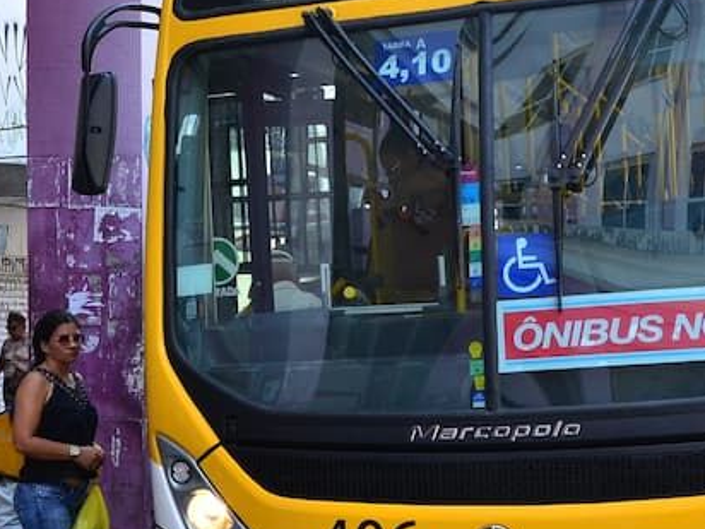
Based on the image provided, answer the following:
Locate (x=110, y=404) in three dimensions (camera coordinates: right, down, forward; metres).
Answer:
(-1.52, 0.88, 9.90)

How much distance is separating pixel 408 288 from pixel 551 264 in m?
0.51

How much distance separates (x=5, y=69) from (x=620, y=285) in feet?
52.0

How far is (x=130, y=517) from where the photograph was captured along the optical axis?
989cm

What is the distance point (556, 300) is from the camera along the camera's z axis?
547 centimetres

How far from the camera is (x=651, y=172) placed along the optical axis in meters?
5.53

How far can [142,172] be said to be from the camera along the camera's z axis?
33.0 feet

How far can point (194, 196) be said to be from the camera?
6.13m

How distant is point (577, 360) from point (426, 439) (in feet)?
1.85

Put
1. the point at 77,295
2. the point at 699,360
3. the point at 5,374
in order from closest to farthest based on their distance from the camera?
the point at 699,360
the point at 77,295
the point at 5,374

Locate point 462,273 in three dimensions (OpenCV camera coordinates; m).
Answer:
(0.38, 0.03, 5.57)

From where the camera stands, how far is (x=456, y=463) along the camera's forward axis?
5.38 meters

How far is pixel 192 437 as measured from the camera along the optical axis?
5788 mm

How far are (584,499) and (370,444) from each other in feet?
2.43

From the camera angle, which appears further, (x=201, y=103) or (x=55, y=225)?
(x=55, y=225)

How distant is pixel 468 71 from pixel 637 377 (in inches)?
49.0

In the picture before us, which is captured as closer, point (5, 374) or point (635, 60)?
point (635, 60)

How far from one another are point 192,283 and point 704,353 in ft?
6.18

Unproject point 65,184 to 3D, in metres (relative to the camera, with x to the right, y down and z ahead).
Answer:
(-1.79, -0.51, 9.89)

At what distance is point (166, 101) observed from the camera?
6.23 m

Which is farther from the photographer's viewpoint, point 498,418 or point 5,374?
point 5,374

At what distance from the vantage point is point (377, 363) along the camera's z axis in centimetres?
564

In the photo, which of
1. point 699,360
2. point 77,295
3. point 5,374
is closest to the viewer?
point 699,360
